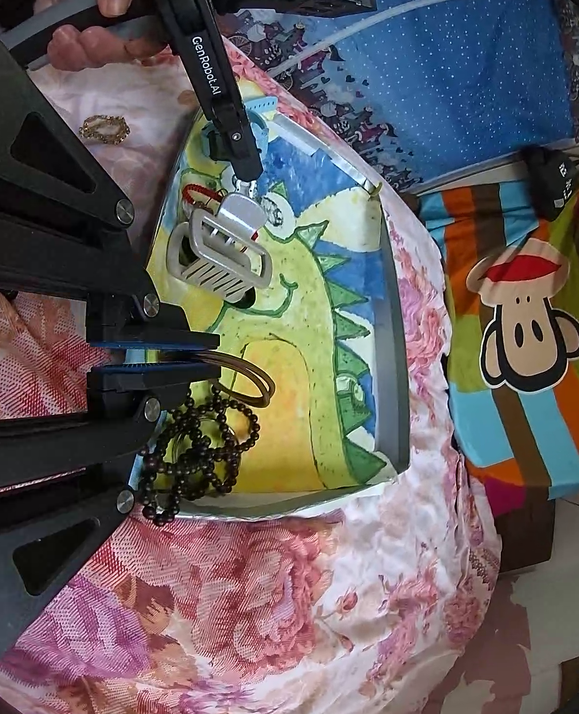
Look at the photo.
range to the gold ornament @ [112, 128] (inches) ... 6
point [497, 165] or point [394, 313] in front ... point [394, 313]
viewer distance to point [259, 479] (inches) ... 7
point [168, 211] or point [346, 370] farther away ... point [346, 370]
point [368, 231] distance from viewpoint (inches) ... 13
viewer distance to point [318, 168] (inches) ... 12
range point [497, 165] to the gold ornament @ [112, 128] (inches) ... 58
